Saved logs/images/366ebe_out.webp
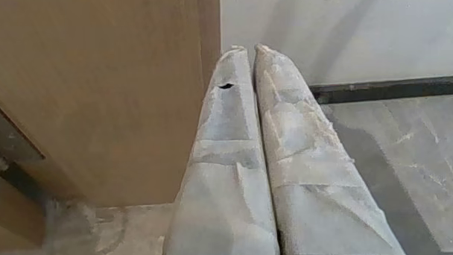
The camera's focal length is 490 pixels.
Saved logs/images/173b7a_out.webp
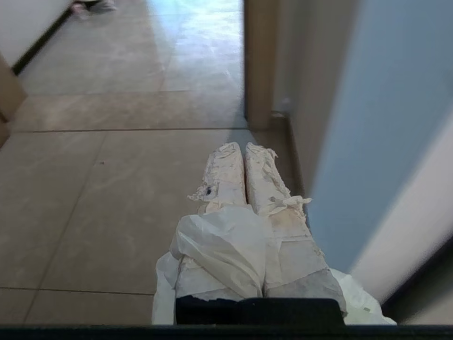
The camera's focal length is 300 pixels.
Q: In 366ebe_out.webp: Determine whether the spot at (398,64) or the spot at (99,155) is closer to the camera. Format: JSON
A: {"value": "spot at (99,155)"}
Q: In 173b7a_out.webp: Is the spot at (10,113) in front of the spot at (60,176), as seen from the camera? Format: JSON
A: {"value": false}
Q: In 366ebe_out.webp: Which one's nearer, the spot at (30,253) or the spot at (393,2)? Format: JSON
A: {"value": "spot at (393,2)"}
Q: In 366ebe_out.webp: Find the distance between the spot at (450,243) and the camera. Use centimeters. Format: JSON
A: {"value_cm": 73.8}
